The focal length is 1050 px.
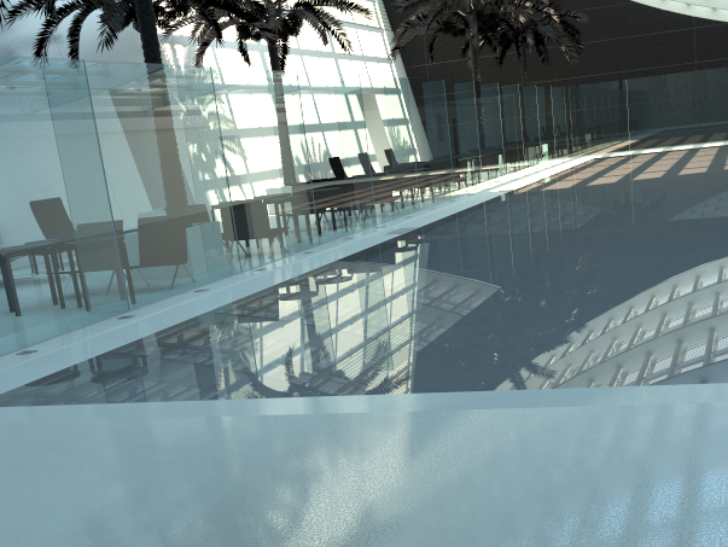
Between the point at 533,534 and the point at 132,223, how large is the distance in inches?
349

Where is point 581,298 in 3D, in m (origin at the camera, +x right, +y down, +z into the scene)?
(1.95, 0.23, 9.44)

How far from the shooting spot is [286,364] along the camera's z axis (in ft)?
26.5

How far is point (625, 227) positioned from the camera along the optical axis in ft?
48.9

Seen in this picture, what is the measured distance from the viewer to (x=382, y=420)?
19.3 ft

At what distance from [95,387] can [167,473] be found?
290 centimetres

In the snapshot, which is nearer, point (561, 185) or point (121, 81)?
point (121, 81)

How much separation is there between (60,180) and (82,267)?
34.9 inches

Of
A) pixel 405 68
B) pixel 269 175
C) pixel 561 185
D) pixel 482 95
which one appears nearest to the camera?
pixel 269 175

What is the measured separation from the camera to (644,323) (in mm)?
8015

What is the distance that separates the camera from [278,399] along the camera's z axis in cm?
692

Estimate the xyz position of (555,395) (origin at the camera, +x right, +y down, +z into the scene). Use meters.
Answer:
(1.13, 0.71, 6.12)

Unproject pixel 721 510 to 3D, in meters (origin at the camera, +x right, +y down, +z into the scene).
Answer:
(1.38, 0.91, 3.94)

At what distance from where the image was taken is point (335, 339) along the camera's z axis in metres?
8.85

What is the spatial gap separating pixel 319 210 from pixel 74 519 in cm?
1261

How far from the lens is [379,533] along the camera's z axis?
415 cm

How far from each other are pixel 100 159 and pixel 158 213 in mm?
1180

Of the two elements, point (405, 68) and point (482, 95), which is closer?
point (482, 95)

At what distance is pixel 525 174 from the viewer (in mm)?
32716

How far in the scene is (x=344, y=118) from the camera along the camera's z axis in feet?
61.0

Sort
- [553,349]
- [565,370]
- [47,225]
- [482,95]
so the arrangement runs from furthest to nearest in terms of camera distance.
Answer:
1. [482,95]
2. [47,225]
3. [553,349]
4. [565,370]

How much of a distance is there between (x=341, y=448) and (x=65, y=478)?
1.46m

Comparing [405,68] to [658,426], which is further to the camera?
[405,68]
